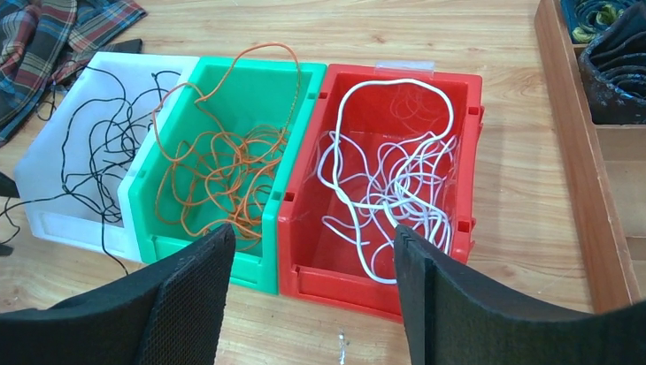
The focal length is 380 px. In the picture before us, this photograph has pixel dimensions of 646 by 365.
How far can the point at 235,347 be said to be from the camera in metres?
0.294

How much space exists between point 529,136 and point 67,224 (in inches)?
16.22

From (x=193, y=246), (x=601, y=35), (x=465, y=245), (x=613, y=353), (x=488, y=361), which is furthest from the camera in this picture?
(x=601, y=35)

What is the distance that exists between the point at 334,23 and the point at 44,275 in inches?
15.84

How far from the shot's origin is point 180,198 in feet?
1.073

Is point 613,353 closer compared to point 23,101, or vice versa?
point 613,353

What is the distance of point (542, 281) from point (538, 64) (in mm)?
217

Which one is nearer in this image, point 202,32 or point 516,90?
point 516,90

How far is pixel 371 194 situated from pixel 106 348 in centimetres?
25.7

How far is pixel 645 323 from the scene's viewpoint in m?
0.035

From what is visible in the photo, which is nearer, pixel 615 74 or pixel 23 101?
pixel 615 74

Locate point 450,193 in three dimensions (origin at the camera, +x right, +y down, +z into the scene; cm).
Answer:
(8.8, 0.7, 26.0)

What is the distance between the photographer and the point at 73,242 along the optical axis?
1.089 ft

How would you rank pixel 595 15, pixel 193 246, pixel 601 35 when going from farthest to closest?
pixel 595 15 → pixel 601 35 → pixel 193 246

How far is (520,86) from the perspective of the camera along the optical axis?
1.185 ft

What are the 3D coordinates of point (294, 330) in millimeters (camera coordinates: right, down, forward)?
(-22, 114, 292)

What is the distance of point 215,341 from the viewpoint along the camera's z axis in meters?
0.125

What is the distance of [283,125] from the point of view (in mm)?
377

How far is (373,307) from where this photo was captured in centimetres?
25.7

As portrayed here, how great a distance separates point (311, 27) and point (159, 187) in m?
0.270

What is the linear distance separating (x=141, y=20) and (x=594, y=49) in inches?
21.04

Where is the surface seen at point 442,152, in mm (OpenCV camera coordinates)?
(92, -23, 288)

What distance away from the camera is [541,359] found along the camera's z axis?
5.1 cm
